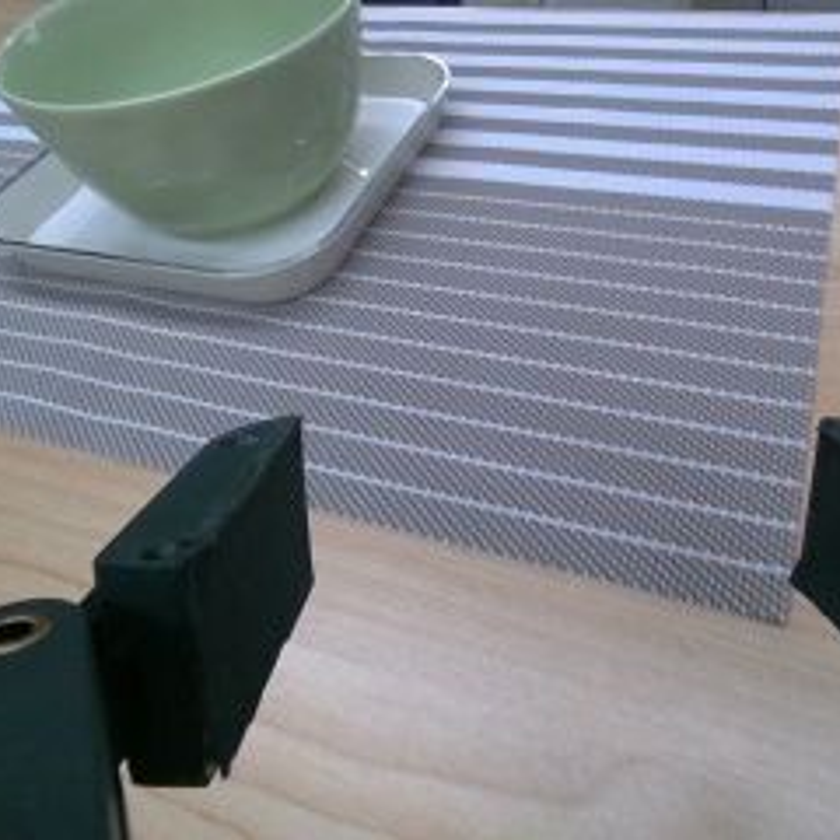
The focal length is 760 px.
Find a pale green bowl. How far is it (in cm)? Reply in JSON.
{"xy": [183, 96], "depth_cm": 21.4}
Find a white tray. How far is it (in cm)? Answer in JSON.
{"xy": [47, 218], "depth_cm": 30.3}
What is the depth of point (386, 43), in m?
0.38
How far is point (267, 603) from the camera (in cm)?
8.5
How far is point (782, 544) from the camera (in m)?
0.18
